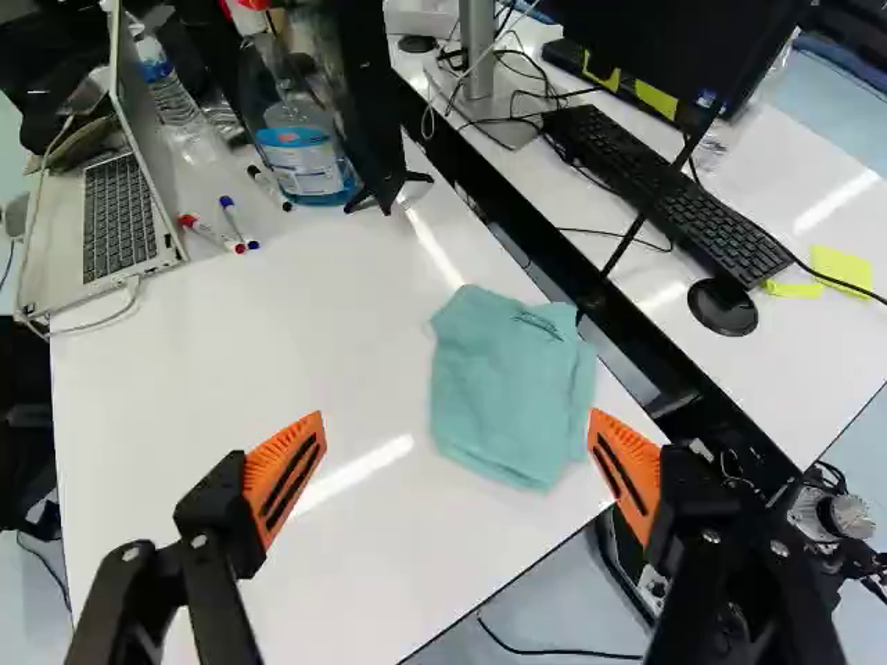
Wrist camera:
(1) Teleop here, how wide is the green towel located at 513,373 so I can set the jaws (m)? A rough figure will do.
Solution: approximately 0.18 meters
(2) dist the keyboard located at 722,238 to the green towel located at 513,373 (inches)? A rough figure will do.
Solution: approximately 15 inches
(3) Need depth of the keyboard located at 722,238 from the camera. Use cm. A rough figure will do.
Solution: approximately 46 centimeters
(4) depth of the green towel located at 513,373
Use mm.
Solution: approximately 363 millimeters
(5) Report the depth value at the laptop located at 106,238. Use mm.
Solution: approximately 473 millimeters
